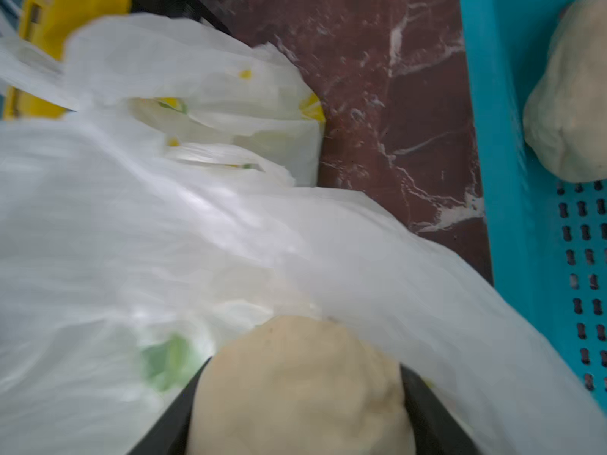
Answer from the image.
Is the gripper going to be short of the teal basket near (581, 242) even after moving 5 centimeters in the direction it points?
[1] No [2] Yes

2

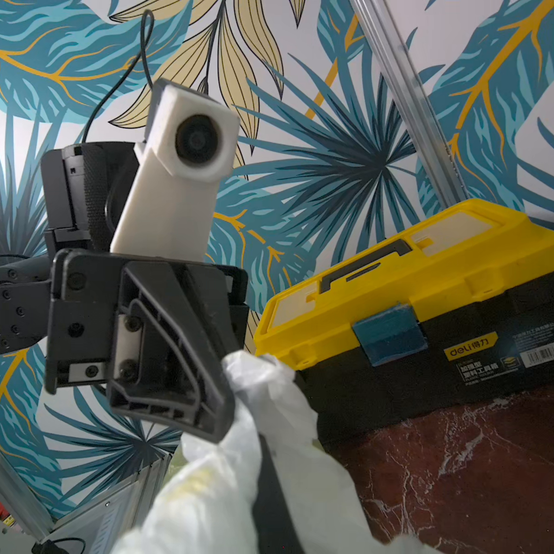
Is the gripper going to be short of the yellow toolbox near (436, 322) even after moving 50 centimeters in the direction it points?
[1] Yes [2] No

2

